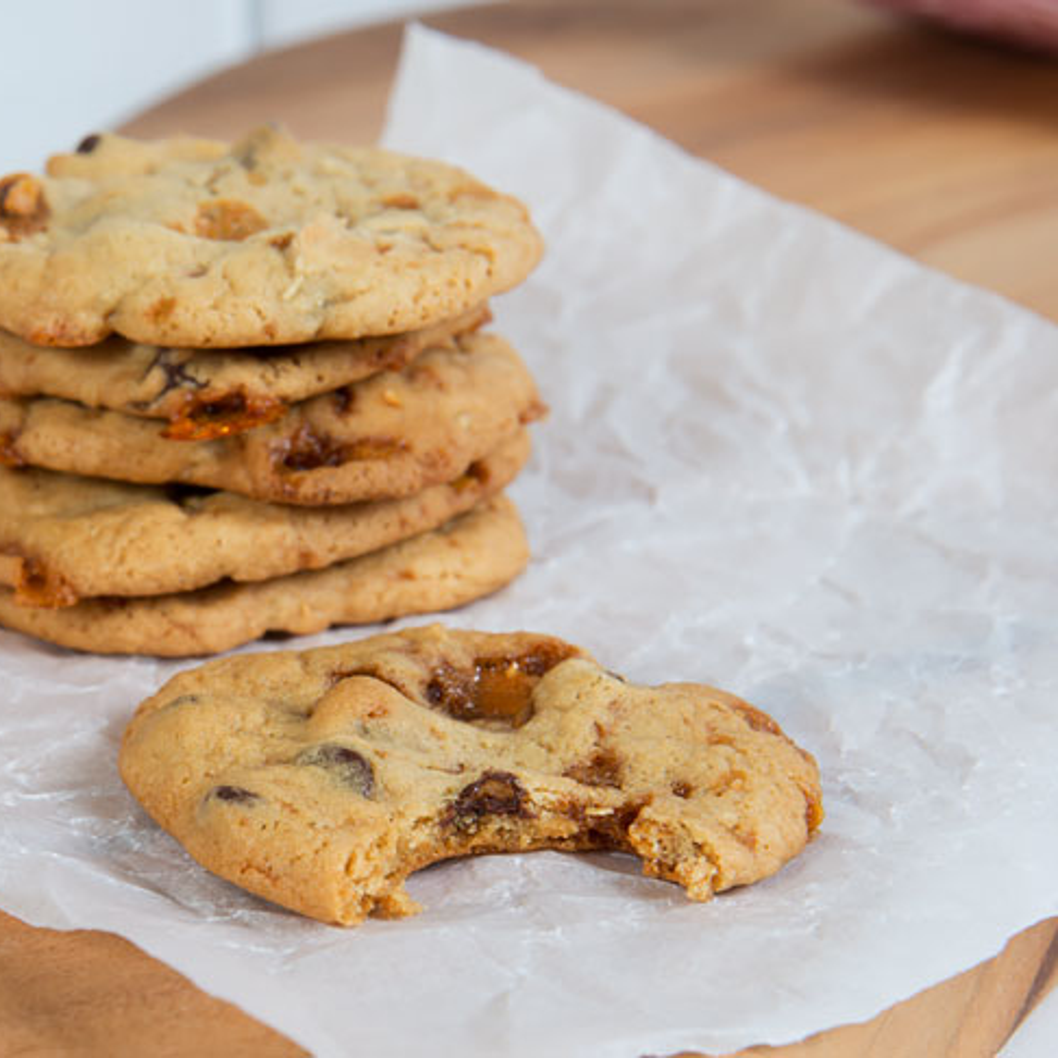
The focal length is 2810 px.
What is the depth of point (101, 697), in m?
0.353
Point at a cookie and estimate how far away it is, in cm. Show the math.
Location: (460, 771)
Opposite edges: (120, 758), (819, 784)
Size in the image = sqrt((819 - 120)^2 + (784 - 758)^2) = 699 px
Physical size: about 7.9 cm
Distance from the camera = focal length * physical size / size in the image = 2810 * 7.9 / 699 = 31.8 cm
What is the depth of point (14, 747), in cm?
34.0
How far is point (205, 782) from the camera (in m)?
0.318
